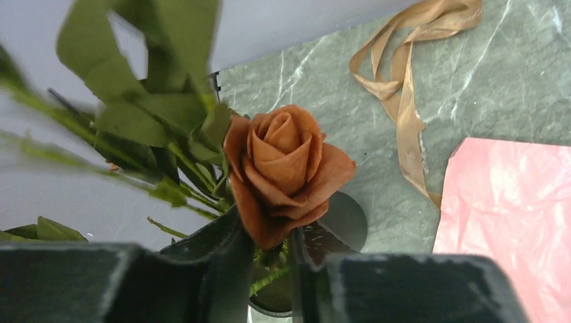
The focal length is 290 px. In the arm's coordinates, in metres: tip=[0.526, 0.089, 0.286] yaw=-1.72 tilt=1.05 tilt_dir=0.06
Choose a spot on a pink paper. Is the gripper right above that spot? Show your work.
Pink paper: at (506, 195)
Going straight down, the gripper lands at: (346, 200)
Error right in the picture ≈ 0.179 m
Error up in the picture ≈ 0.006 m
Picture right, in the arm's axes = (cos(yaw), sin(yaw)) = (cos(-1.72), sin(-1.72)) = (-0.149, -0.989)
Picture up, in the arm's axes = (-sin(yaw), cos(yaw)) = (0.989, -0.149)
Move = error right · picture right + error up · picture up = 0.179 · (-0.149, -0.989) + 0.006 · (0.989, -0.149) = (-0.021, -0.178) m
Goal = tip + move = (0.526, 0.089) + (-0.021, -0.178) = (0.505, -0.089) m
Length of the move = √((-0.021)² + (-0.178)²) = 0.179 m
Lined up (within 0.02 m)? 0.179 ≥ 0.02, so no
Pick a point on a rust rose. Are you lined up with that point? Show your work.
Rust rose: at (292, 169)
Going straight down, the gripper lands at: (346, 200)
Error right in the picture ≈ 0.025 m (measured in the arm's xy plane; from this camera angle, the point appears left of the landing spot)
Error up in the picture ≈ 0.009 m
Picture right, in the arm's axes = (cos(yaw), sin(yaw)) = (cos(-1.72), sin(-1.72)) = (-0.149, -0.989)
Picture up, in the arm's axes = (-sin(yaw), cos(yaw)) = (0.989, -0.149)
Move = error right · picture right + error up · picture up = 0.025 · (-0.149, -0.989) + 0.009 · (0.989, -0.149) = (0.005, -0.026) m
Goal = tip + move = (0.526, 0.089) + (0.005, -0.026) = (0.531, 0.063) m
Length of the move = √(0.005² + (-0.026)²) = 0.026 m
Lined up (within 0.02 m)? 0.026 ≥ 0.02, so no
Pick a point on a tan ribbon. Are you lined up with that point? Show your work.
Tan ribbon: at (441, 17)
Going straight down, the gripper lands at: (346, 200)
Error right in the picture ≈ 0.123 m
Error up in the picture ≈ 0.226 m
Picture right, in the arm's axes = (cos(yaw), sin(yaw)) = (cos(-1.72), sin(-1.72)) = (-0.149, -0.989)
Picture up, in the arm's axes = (-sin(yaw), cos(yaw)) = (0.989, -0.149)
Move = error right · picture right + error up · picture up = 0.123 · (-0.149, -0.989) + 0.226 · (0.989, -0.149) = (0.205, -0.155) m
Goal = tip + move = (0.526, 0.089) + (0.205, -0.155) = (0.731, -0.066) m
Length of the move = √(0.205² + (-0.155)²) = 0.257 m
Lined up (within 0.02 m)? 0.257 ≥ 0.02, so no
